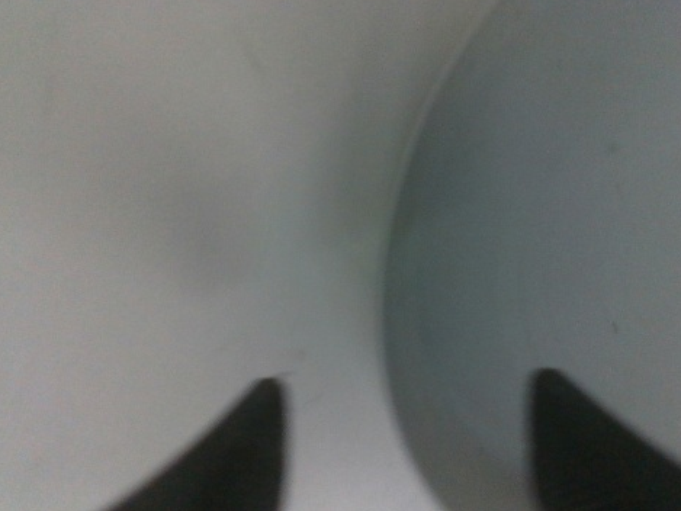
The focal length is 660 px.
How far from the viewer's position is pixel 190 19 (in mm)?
126

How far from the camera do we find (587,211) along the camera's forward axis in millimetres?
152

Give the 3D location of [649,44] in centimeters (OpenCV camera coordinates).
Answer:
(7.0, -4.8, 14.5)

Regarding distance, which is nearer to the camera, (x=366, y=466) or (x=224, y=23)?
(x=224, y=23)

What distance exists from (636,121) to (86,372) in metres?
0.134

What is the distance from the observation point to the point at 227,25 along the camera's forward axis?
12.8 cm

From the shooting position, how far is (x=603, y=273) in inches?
6.22

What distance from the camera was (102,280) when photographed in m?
0.137

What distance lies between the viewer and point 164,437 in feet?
0.490

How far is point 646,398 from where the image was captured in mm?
173

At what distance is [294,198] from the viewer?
0.140 meters

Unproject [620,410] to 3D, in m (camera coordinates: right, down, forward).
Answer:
(0.075, 0.042, 0.172)

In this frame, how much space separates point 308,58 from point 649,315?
0.107 m

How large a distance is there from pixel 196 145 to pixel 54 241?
0.033 m

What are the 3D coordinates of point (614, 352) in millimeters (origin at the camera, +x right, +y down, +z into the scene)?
(71, 25, 166)

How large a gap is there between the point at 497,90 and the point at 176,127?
0.066 m

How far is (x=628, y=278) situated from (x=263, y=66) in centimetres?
10.1

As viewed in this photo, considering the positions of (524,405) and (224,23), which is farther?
(524,405)

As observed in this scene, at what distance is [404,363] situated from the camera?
0.503 feet

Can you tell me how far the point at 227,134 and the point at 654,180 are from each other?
0.333ft

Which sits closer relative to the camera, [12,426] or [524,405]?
[12,426]
